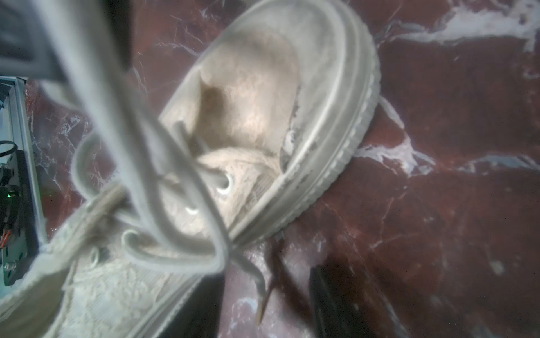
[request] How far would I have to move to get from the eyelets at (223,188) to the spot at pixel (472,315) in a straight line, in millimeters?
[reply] Looks like 113mm.
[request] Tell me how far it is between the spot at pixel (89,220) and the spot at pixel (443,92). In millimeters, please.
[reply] About 164mm, straight-line.
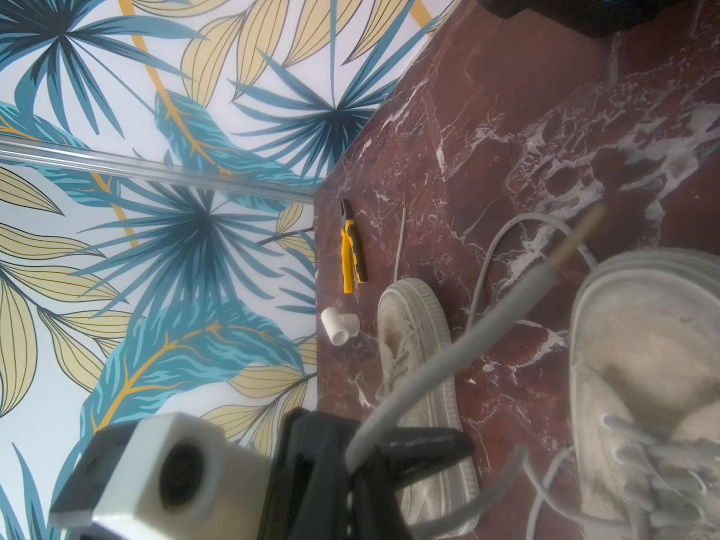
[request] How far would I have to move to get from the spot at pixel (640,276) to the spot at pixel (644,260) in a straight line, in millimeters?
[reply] Looks like 10mm.
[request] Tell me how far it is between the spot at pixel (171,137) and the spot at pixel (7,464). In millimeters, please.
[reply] About 613mm, straight-line.
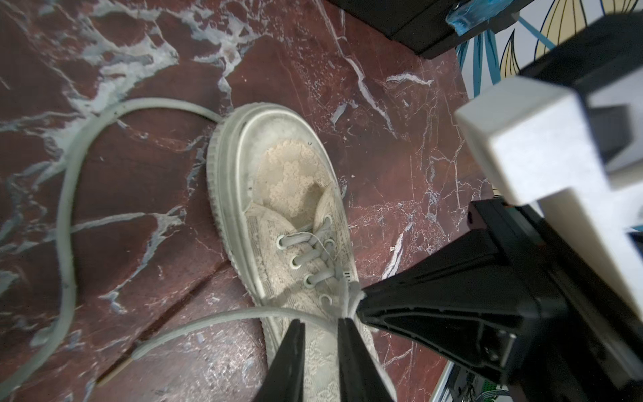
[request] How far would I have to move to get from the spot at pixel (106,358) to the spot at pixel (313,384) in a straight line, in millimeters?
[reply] Looks like 122mm.
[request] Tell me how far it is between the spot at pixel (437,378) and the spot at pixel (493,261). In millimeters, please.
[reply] About 298mm, straight-line.
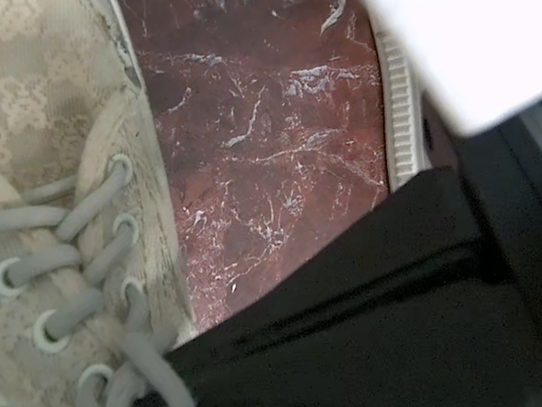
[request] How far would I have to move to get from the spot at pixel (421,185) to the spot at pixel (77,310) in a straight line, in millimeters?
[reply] Looks like 80mm.
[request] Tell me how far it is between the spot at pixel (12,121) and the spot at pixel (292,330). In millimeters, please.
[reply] About 94mm, straight-line.
